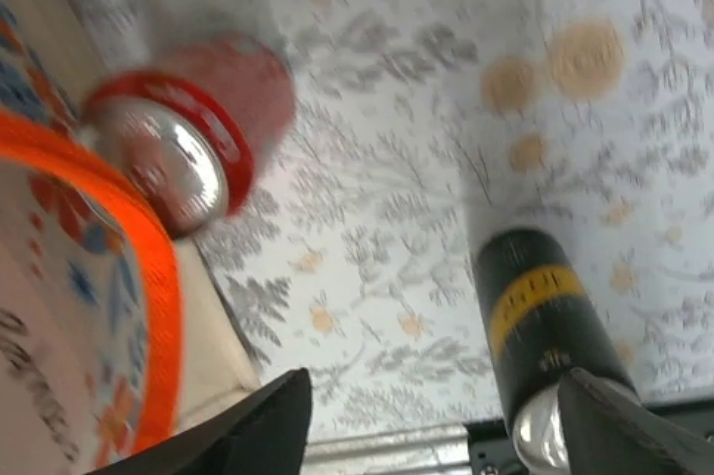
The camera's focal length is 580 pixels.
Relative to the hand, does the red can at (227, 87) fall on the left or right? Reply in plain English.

Left, as far as I can tell.

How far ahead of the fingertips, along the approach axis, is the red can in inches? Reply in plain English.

Close to 4.8 inches.

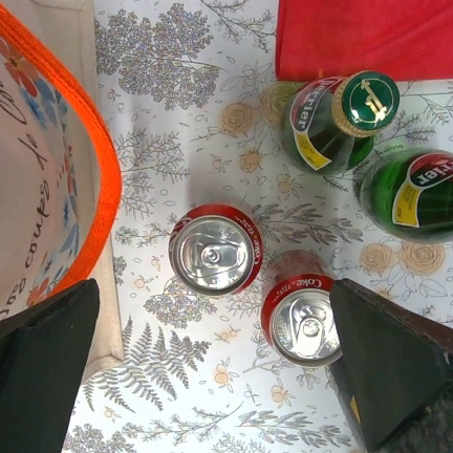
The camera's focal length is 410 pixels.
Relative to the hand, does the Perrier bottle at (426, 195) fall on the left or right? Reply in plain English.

Right, as far as I can tell.

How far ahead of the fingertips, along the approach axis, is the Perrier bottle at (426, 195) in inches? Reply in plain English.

Close to 3.5 inches.

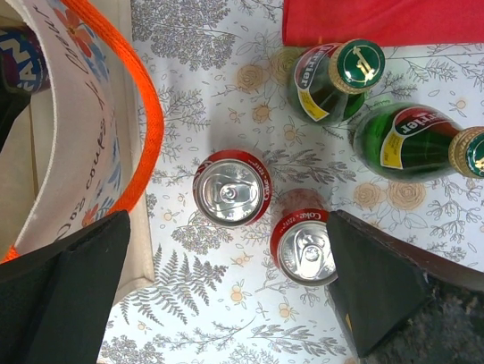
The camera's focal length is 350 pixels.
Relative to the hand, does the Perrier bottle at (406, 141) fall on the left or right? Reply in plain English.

Right, as far as I can tell.

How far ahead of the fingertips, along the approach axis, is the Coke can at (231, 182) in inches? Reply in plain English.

Close to 3.4 inches.

